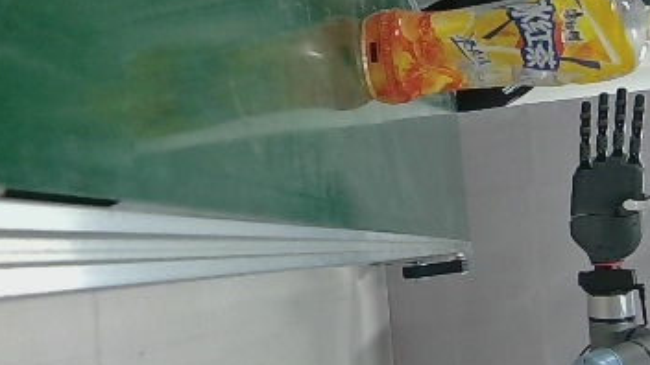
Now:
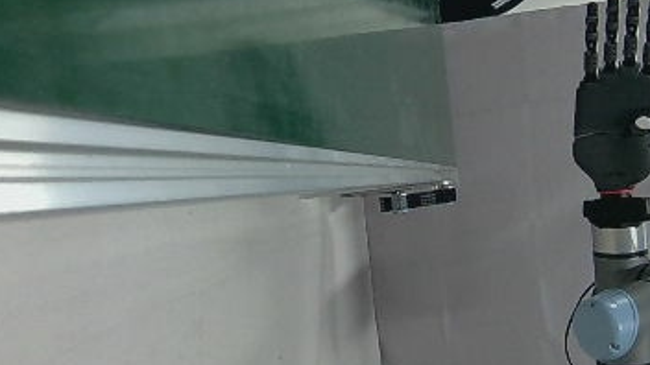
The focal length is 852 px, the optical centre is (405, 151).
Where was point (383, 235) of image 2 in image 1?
[403, 300]
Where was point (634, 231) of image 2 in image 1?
[623, 299]
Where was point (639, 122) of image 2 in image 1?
[626, 204]
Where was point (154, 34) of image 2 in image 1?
[315, 177]
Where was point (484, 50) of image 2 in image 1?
[495, 137]
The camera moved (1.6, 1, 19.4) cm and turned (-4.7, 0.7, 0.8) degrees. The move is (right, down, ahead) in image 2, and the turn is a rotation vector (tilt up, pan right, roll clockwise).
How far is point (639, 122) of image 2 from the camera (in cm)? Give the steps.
Same point in image 1: (626, 204)
Lens distortion: small
Corrected for the turn = (626, 204) rotated by (4.7, -0.7, -0.8) degrees = (615, 131)
Disparity in x = 615 − 639 = -24 px
Pixels from centre = 615 − 405 = 210 px
Depth = (focal length × move right − pixels from centre × move ahead) ÷ disparity = (852 × 1.6 − 210 × 19.4) ÷ (-24) = (1363.2 − 4074) ÷ (-24) = -2710.8 ÷ (-24) = 113.0 cm
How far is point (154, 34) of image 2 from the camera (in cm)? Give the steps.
Same point in image 1: (315, 177)
Lens distortion: small
Corrected for the turn = (315, 177) rotated by (4.7, -0.7, -0.8) degrees = (304, 108)
Disparity in x = 304 − 154 = 150 px
Pixels from centre = 304 − 405 = -101 px
Depth = (focal length × move right − pixels from centre × move ahead) ÷ disparity = (852 × 1.6 − (-101) × 19.4) ÷ 150 = (1363.2 − (-1959.4)) ÷ 150 = 3322.6 ÷ 150 = 22.2 cm
